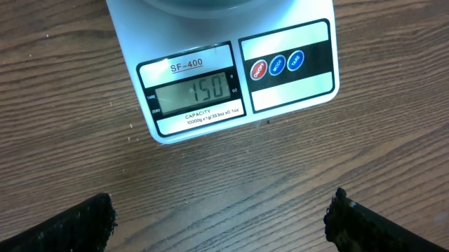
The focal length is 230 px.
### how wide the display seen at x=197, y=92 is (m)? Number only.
0.019

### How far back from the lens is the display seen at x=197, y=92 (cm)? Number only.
16.6

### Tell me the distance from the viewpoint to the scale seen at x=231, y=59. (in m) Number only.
0.162

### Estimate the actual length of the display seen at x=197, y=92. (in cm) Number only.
5.1

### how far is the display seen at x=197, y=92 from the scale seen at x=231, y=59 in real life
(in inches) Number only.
1.3

